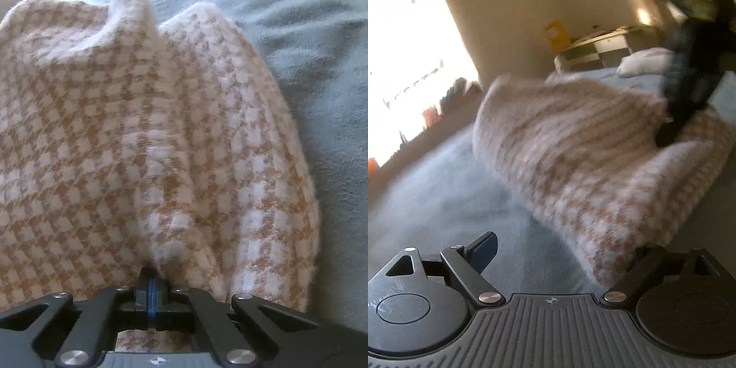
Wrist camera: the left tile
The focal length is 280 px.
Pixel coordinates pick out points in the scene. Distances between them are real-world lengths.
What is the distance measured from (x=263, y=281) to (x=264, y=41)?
9.35 inches

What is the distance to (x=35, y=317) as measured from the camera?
0.233 feet

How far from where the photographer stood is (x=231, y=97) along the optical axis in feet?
0.49

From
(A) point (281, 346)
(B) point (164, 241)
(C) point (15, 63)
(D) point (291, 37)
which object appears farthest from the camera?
(D) point (291, 37)

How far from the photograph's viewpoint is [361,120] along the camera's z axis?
179 mm

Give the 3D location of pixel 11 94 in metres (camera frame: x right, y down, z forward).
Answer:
(-0.104, -0.058, 0.147)

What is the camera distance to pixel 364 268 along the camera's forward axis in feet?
0.44

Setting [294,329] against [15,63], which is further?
[15,63]

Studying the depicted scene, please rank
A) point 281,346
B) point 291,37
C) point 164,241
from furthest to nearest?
point 291,37, point 164,241, point 281,346

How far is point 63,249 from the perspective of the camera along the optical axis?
135mm

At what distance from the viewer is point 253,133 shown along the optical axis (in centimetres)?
13.9

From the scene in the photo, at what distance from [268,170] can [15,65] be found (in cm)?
16.0

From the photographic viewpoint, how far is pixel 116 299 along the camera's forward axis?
8.9cm

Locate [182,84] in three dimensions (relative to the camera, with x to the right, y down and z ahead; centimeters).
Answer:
(0.0, -5.7, 15.7)

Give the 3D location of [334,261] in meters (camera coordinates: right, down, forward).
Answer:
(0.088, 0.042, 0.144)

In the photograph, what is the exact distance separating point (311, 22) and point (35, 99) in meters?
0.27

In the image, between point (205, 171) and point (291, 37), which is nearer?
point (205, 171)

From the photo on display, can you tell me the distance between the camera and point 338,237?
149 mm

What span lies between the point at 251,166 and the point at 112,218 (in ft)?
0.23

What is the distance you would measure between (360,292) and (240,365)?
0.12 meters

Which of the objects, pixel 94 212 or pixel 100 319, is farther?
pixel 94 212

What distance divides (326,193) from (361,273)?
5.5 cm

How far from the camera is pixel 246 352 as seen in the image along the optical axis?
58mm
